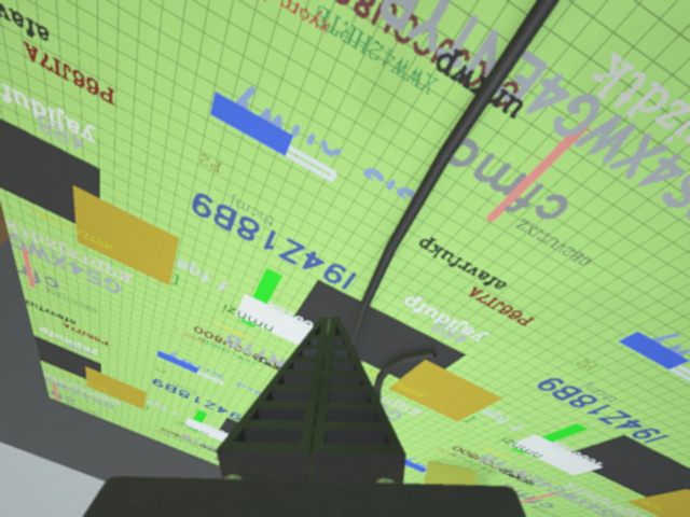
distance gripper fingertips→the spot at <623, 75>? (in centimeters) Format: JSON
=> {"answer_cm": 14.7}
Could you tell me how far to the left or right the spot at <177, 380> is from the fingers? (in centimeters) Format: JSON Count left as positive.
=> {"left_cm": 17.0}
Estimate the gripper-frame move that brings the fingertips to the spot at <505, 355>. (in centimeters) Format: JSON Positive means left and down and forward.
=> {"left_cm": -11.2, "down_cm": 6.9, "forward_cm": 7.2}
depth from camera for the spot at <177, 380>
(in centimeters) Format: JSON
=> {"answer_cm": 36.5}
